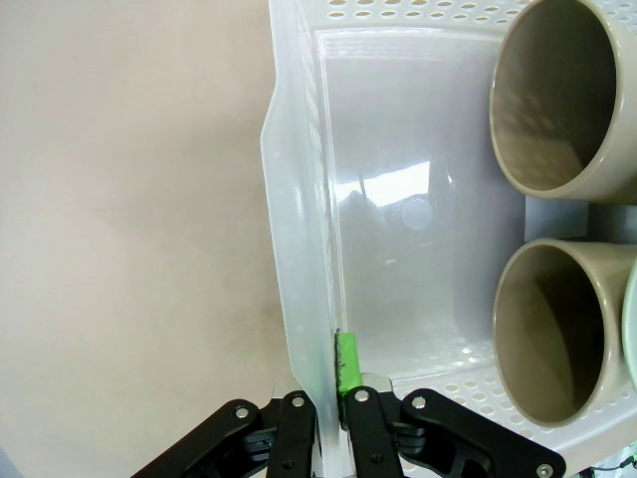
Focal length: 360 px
**Question:** How far is the point at x=49, y=291 from me, looking through this camera?
[1] 272 mm [2] 551 mm [3] 387 mm [4] 191 mm
**Answer:** [4]

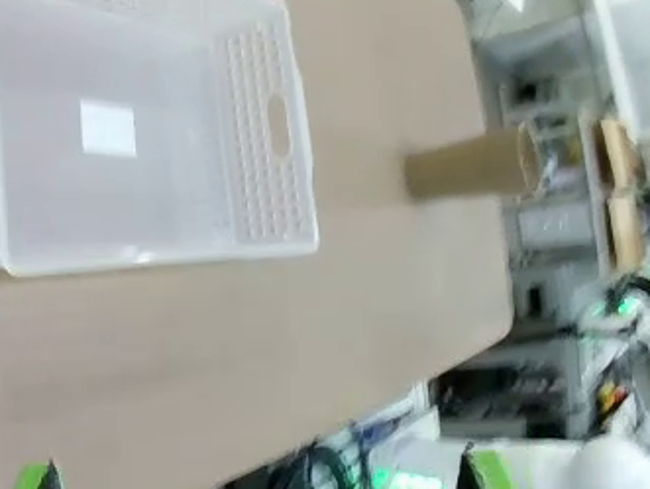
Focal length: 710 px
**Question:** How far is the point at x=234, y=213 from me, looking through this camera?
[1] 591 mm [2] 1191 mm
**Answer:** [1]

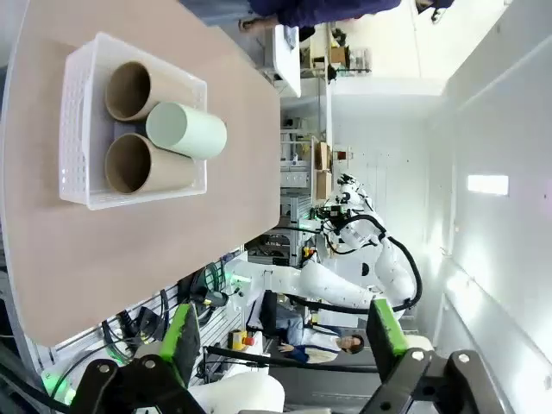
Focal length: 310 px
**Question:** How far is the point at x=507, y=223 from me, looking through this camera?
[1] 3902 mm [2] 6407 mm [3] 2377 mm
**Answer:** [3]

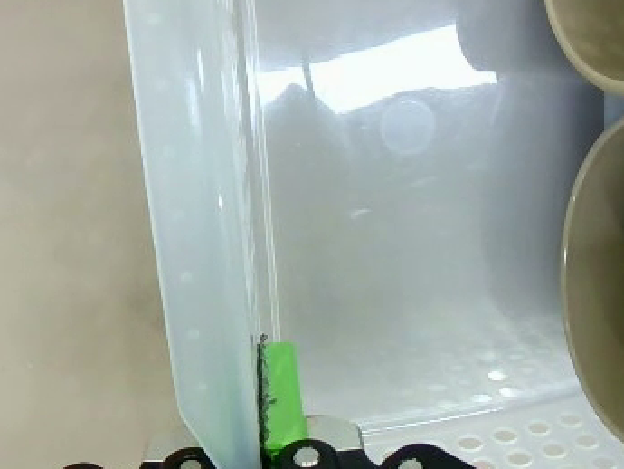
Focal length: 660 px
**Question:** How far is the point at x=35, y=26 from me, looking through this camera?
[1] 40 mm [2] 314 mm [3] 158 mm [4] 80 mm
**Answer:** [3]

